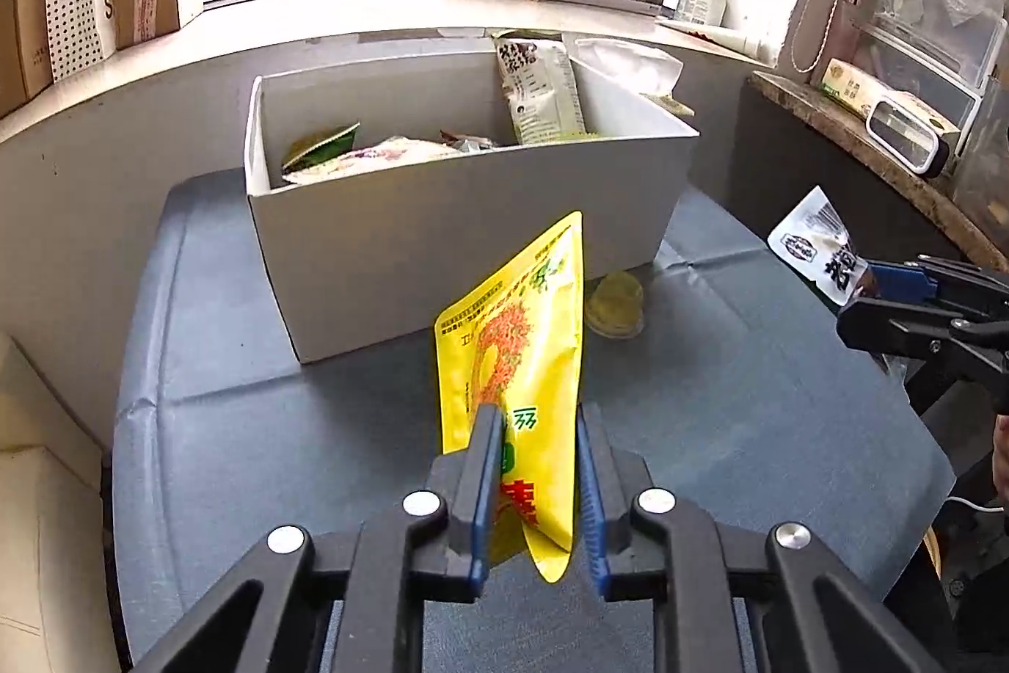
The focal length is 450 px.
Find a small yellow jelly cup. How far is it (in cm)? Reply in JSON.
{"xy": [614, 306], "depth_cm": 30.4}
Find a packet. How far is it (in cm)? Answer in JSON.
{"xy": [814, 240], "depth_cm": 15.5}
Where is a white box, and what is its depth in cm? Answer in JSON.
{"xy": [473, 240], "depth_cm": 25.4}
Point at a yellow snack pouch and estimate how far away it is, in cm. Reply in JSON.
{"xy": [517, 321], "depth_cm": 13.8}
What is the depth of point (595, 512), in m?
0.08
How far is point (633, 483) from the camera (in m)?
0.09
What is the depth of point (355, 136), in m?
0.36
